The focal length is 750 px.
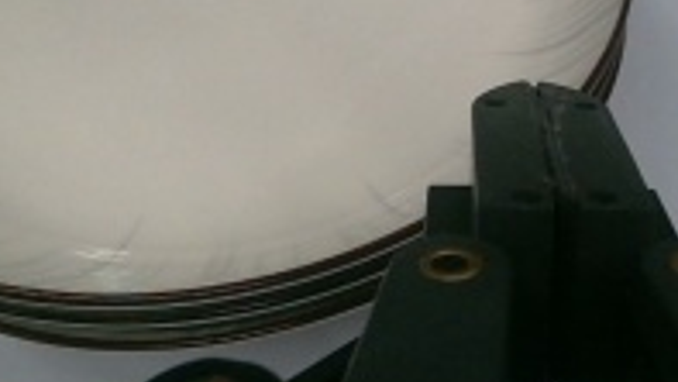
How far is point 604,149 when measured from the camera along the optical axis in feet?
0.27

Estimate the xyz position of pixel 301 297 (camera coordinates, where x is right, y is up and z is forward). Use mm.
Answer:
(-5, -16, 116)

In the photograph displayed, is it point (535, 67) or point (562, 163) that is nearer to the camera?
point (562, 163)

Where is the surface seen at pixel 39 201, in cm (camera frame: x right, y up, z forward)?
(-6.4, -0.2, 17.8)

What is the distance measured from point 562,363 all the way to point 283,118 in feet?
0.39

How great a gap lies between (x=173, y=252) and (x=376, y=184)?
0.147 feet

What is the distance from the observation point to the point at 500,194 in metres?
0.08

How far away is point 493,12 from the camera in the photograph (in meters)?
0.19

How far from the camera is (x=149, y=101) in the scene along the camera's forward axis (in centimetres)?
19.1

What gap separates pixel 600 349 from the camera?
0.248 ft

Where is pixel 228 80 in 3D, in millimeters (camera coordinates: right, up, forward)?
(-27, 28, 193)

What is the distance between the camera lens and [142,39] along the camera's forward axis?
20.3 cm

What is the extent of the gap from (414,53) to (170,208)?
0.07 m

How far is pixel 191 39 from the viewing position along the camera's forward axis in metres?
0.20

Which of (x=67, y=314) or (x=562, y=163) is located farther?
(x=67, y=314)

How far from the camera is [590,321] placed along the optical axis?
75mm

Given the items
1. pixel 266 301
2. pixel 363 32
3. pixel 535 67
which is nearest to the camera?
pixel 266 301

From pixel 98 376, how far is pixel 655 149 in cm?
13.2

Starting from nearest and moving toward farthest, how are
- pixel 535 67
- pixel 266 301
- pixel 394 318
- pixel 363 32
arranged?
pixel 394 318 → pixel 266 301 → pixel 535 67 → pixel 363 32

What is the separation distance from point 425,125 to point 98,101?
3.15 inches

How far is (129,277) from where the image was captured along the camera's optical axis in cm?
15.9

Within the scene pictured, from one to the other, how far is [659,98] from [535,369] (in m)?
0.13

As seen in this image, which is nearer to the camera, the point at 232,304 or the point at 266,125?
the point at 232,304
